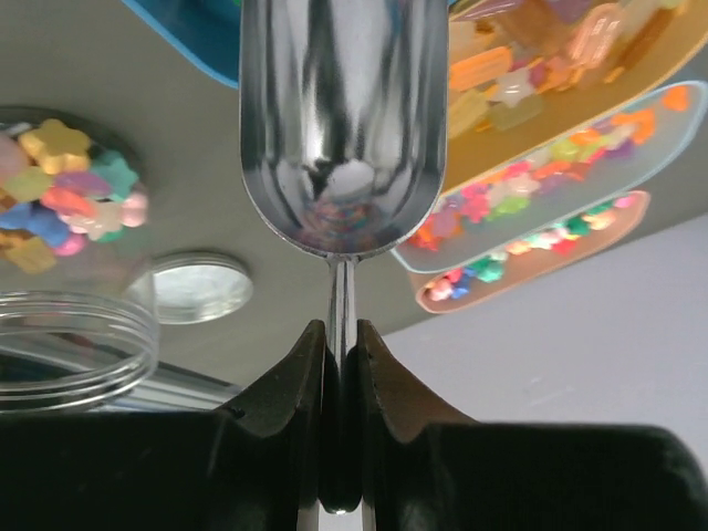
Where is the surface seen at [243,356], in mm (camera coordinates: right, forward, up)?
(-124, 489, -99)

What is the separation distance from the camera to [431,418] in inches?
2.85

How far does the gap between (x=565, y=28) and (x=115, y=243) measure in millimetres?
249

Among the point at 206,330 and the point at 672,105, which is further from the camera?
the point at 206,330

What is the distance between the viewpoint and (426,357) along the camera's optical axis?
0.595 m

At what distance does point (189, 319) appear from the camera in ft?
1.138

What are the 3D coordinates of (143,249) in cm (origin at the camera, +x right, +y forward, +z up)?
(-13.1, 26.8, 1.2)

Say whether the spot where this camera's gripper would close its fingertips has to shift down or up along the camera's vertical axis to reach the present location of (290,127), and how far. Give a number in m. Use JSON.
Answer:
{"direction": "up", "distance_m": 0.056}

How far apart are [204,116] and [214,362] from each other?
338mm

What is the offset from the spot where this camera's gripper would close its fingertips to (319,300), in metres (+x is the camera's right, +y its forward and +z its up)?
(-0.029, 0.265, -0.009)

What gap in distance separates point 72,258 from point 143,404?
36.2 cm

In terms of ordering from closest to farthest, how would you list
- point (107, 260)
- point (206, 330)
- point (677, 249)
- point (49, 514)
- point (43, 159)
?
point (49, 514) < point (43, 159) < point (107, 260) < point (206, 330) < point (677, 249)

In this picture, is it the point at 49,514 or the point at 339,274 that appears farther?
the point at 339,274

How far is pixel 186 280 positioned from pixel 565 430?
0.307m

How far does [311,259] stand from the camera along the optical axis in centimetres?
34.2

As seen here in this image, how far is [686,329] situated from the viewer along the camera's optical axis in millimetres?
530

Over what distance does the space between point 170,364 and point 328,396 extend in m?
0.397

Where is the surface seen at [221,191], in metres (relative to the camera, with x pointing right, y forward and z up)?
(-0.075, 0.247, 0.044)

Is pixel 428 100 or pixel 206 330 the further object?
pixel 206 330

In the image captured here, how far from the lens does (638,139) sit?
0.279 m

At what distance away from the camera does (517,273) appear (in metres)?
0.403

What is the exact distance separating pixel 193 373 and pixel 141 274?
0.836ft

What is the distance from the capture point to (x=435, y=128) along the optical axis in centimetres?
11.2

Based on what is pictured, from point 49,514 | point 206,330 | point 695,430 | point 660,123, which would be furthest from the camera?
point 695,430

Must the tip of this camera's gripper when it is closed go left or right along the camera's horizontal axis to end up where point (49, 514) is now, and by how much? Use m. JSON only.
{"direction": "left", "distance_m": 0.017}

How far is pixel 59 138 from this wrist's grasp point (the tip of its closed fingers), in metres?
0.137

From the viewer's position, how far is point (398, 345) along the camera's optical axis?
0.610 meters
